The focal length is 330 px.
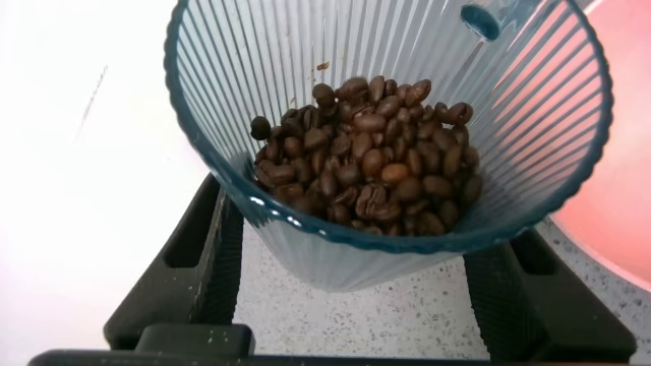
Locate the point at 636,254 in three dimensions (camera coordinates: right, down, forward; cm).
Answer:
(13.0, 3.0, 13.3)

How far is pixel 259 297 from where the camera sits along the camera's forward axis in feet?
1.324

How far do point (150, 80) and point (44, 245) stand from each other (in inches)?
10.90

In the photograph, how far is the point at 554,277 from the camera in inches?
3.05

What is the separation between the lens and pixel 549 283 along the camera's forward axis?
0.076m

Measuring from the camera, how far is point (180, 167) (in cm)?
41.2

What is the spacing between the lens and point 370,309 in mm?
283

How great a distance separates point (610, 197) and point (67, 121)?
0.439 m

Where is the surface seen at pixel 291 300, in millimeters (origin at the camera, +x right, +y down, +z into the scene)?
(-31, 130, 361)

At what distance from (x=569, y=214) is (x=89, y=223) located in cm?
49.5

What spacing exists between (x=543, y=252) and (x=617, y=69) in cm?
14.5

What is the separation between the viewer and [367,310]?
285 millimetres

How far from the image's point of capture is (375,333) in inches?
10.76

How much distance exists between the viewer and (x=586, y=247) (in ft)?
0.426

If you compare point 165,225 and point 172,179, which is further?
point 165,225

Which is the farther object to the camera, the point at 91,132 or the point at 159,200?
the point at 159,200

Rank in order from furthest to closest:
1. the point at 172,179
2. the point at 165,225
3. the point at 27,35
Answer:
the point at 165,225 → the point at 172,179 → the point at 27,35
